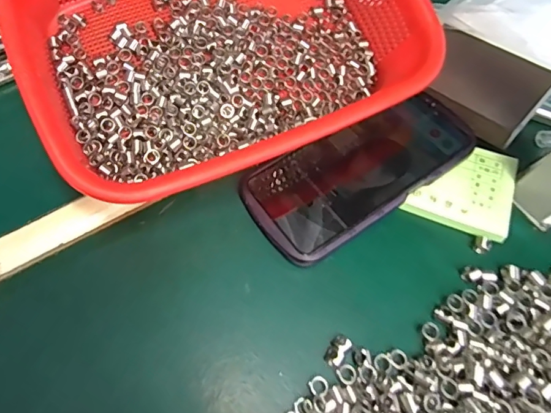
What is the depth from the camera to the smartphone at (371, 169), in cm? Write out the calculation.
Opposite edges: (262, 233), (445, 106)
Real size parallel to the image plane ≈ 16.1 cm
Apparent size = sqrt((445 - 262)^2 + (233 - 106)^2) = 223 px
Focal length ≈ 460 px
Depth = focal length * real size / apparent size = 460 * 16.1 / 223 = 33.2 cm
